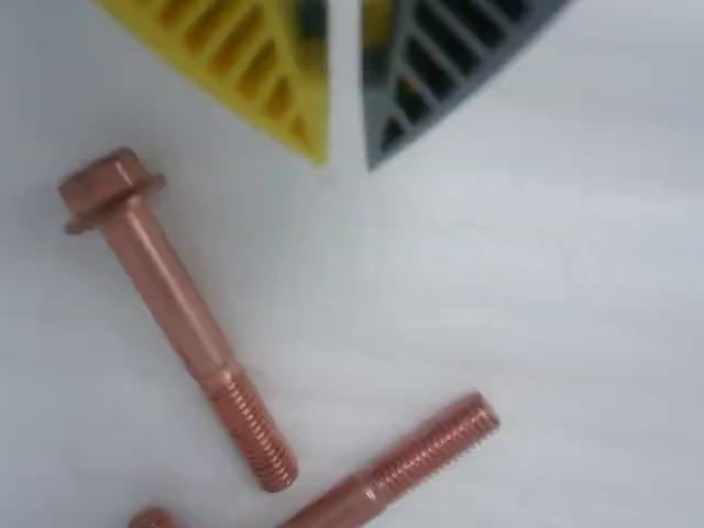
Question: How far is point (425, 509) from where the picture was taken? Round it. Write numbers in words.
Answer: Seventeen centimetres

Question: From this vantage point, how far off is point (470, 435)? Round it. Write numbers in words.
Answer: Seventeen centimetres

Question: What depth does the camera see point (283, 502) at? Round it. Write numbers in words.
Answer: Seventeen centimetres

Question: If you stretched a string from point (470, 435) straight to point (425, 509), how long would it be? Round it. Write numbers in words.
Answer: Three centimetres

